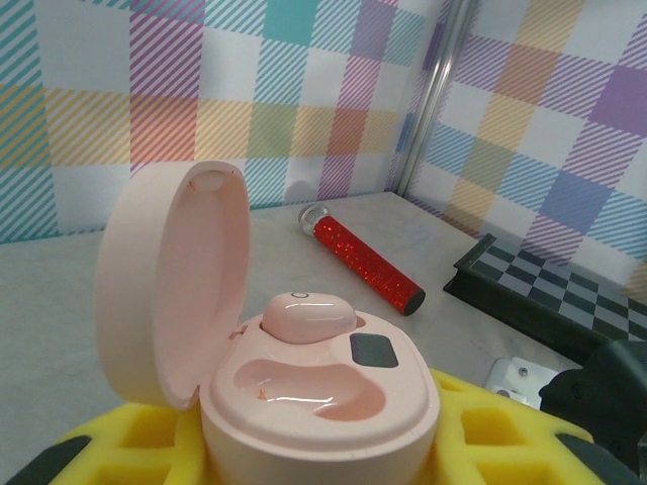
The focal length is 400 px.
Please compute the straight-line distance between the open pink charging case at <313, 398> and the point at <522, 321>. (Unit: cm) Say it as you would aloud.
Fifty-three centimetres
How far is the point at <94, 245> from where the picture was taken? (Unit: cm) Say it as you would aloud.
Forty-seven centimetres
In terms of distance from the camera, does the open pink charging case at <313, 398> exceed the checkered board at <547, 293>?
No
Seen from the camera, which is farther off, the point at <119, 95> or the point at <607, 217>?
The point at <607, 217>
